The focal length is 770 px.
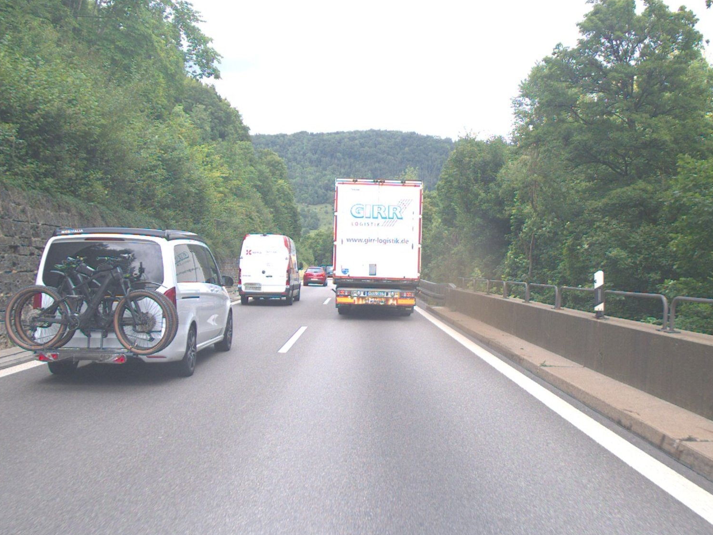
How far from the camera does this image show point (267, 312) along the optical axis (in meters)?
24.9

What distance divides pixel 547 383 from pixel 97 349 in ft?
19.0

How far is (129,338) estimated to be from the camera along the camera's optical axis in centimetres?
852

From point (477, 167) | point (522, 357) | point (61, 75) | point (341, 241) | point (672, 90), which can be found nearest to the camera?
point (522, 357)

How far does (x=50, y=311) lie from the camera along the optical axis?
8643 mm

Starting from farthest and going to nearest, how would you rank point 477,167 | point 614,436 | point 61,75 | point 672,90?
point 477,167, point 672,90, point 61,75, point 614,436

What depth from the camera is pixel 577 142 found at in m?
24.5

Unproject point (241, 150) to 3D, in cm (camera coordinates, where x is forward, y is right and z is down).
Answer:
(5396, -801, -771)

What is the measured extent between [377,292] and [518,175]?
1768 centimetres

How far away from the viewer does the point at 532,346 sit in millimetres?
14164

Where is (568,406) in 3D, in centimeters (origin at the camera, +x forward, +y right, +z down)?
(867, 240, 150)

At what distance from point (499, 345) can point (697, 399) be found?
278 inches

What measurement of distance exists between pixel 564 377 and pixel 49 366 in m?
6.30

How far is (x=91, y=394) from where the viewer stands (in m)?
8.31

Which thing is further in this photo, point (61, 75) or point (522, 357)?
point (61, 75)

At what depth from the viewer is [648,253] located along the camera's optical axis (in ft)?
72.3

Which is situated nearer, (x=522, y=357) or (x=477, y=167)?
(x=522, y=357)

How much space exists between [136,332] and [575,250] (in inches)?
933

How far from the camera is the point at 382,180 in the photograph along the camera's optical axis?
857 inches

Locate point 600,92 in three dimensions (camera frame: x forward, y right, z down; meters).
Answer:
(25.73, 8.19, -5.61)

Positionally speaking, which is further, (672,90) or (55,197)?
(672,90)

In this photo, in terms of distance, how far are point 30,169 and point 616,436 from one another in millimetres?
13173

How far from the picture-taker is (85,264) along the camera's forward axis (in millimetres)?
8103
